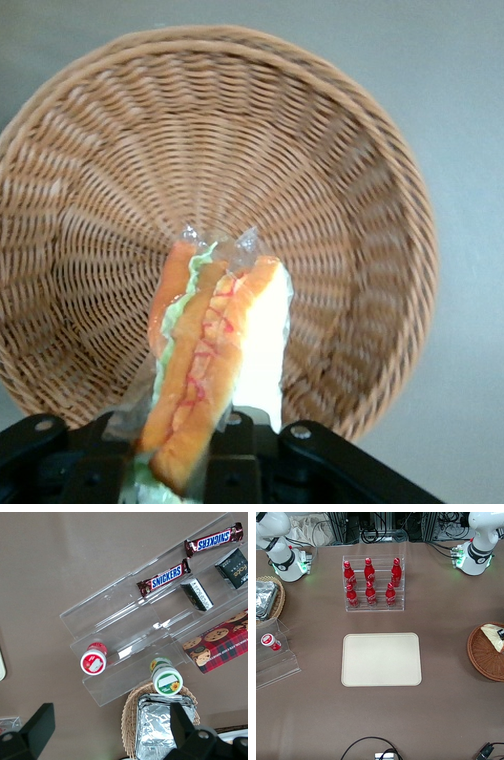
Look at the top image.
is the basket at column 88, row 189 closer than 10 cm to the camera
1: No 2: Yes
1
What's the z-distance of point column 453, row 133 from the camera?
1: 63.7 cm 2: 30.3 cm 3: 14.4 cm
2
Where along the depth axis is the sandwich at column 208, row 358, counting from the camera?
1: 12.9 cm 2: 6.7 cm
1
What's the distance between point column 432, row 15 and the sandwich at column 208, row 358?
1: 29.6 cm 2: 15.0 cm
1
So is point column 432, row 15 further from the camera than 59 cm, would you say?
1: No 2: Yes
1
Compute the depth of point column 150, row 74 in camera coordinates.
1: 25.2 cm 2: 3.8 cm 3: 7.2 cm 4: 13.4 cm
1
